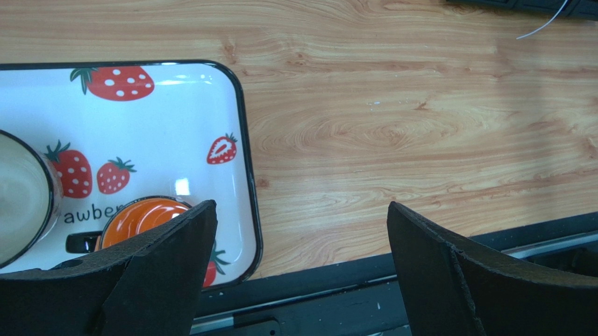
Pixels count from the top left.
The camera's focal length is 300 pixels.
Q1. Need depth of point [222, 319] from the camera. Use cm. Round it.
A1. Somewhere near 36 cm.

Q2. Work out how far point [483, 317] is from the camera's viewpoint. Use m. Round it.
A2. 0.07 m from the camera.

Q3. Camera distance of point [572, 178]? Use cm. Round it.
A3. It's roughly 52 cm from the lens.

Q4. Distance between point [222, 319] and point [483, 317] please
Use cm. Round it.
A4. It comes to 35 cm.

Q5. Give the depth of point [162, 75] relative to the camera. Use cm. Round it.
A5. Somewhere near 35 cm.

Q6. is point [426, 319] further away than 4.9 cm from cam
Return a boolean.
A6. true

